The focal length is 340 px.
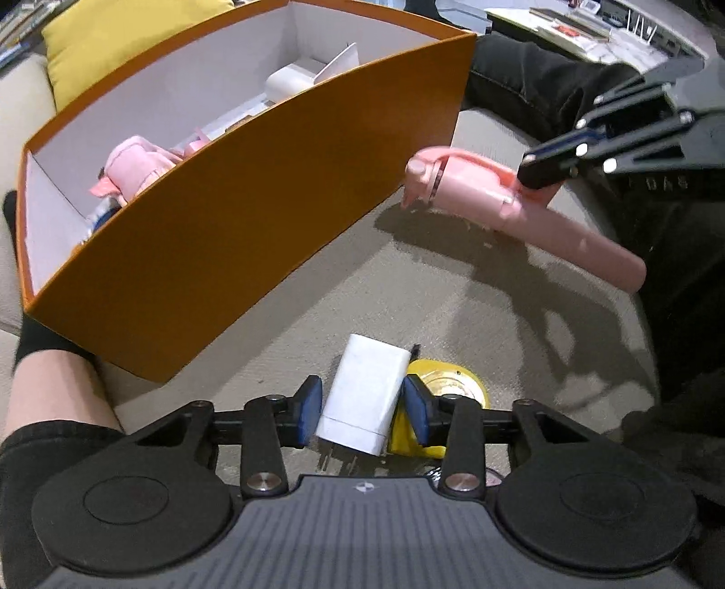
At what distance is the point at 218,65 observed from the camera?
25.1 cm

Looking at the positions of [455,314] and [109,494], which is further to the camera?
[455,314]

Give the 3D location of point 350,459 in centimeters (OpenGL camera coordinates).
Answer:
(-0.8, -8.5, -17.5)

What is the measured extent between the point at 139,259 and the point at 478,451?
147 millimetres

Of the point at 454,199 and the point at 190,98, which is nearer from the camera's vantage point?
the point at 454,199

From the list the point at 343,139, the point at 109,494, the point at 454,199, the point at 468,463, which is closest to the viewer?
the point at 109,494

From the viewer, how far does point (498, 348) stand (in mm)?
200

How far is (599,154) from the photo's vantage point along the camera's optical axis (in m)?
0.122

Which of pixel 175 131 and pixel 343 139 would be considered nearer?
pixel 343 139

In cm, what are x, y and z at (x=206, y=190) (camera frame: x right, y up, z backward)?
(-6.9, 5.0, -13.0)

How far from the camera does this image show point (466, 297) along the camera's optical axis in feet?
0.705

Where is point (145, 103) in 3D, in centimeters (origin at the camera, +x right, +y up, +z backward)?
(-20.2, 18.6, -22.3)

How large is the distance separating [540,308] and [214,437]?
210 mm

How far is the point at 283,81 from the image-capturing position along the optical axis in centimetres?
28.6

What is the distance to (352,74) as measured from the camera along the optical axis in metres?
0.138

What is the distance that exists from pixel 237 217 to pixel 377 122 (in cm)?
9.9

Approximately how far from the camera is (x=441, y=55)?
16.9 cm

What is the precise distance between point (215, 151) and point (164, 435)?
0.107 m

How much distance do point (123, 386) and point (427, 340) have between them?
21.6cm

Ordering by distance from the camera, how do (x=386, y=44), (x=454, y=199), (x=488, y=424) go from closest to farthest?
(x=488, y=424) → (x=454, y=199) → (x=386, y=44)

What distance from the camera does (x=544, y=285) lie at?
0.716ft

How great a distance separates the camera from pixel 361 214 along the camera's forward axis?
0.245 meters

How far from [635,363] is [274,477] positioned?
25.6cm
